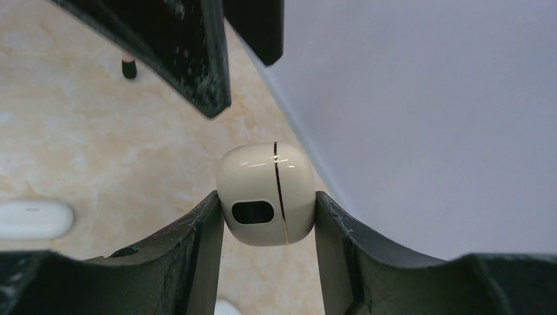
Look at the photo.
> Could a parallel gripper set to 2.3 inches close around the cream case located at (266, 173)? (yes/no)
Yes.
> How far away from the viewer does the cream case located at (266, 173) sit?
From where the picture was taken, the cream case located at (266, 173) is about 5 inches away.
